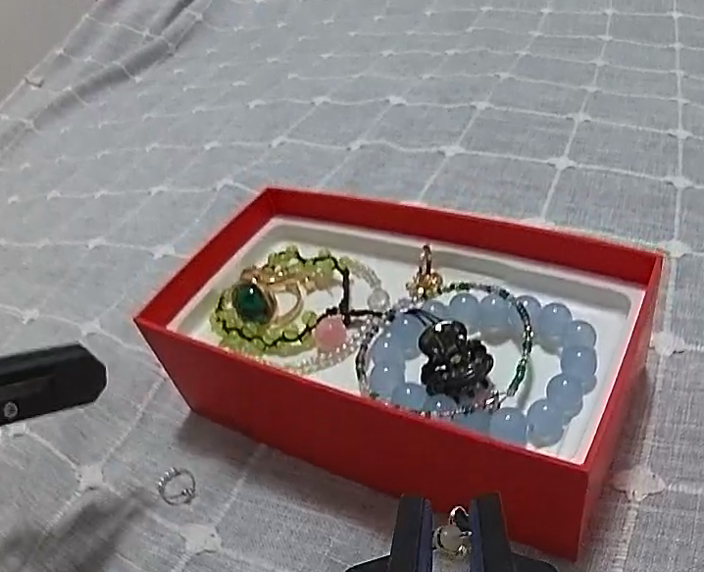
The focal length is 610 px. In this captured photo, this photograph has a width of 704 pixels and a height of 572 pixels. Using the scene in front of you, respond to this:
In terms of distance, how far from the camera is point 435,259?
0.790 ft

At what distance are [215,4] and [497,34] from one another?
477 millimetres

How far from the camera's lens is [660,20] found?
1.773 feet

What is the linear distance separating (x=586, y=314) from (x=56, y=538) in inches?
9.23

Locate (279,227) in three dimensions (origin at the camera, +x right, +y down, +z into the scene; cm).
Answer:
(-3.4, -2.8, 28.1)

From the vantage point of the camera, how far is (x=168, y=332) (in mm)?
223

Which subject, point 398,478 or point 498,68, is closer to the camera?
point 398,478

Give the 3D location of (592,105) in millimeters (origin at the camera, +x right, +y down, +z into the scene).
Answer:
(177, -142, 420)

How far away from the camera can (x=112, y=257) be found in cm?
38.5

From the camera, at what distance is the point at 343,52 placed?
615 millimetres

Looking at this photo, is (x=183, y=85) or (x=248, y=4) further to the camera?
(x=248, y=4)

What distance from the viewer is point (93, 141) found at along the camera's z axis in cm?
58.8

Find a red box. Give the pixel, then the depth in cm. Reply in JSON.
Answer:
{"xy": [372, 428], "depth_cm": 18.1}

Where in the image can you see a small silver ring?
(173,484)

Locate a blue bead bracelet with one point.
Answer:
(569, 372)

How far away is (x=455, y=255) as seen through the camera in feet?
0.776

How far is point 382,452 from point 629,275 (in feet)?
0.355

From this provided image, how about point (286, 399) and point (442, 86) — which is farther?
point (442, 86)

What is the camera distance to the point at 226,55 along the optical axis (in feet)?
2.342

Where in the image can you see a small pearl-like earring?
(449, 539)

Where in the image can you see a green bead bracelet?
(274, 329)

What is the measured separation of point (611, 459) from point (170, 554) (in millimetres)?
169
